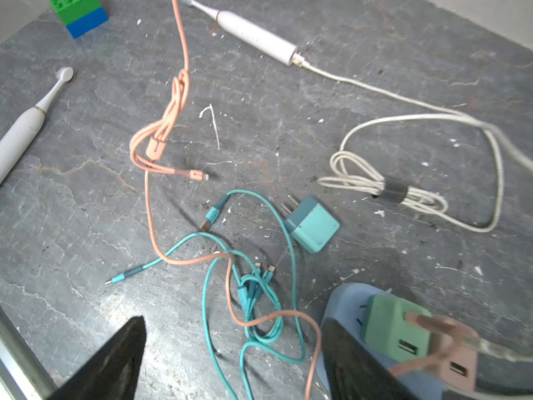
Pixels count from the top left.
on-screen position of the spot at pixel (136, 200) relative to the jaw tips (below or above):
above
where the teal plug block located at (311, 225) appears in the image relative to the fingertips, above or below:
above
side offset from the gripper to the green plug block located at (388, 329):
right 4.4in
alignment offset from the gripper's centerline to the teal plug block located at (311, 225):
right 3.1in and down 1.5in
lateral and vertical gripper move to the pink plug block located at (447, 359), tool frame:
right 5.8in and down 2.9in
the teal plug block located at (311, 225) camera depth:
9.3in
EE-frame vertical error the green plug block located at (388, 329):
down 2.5in
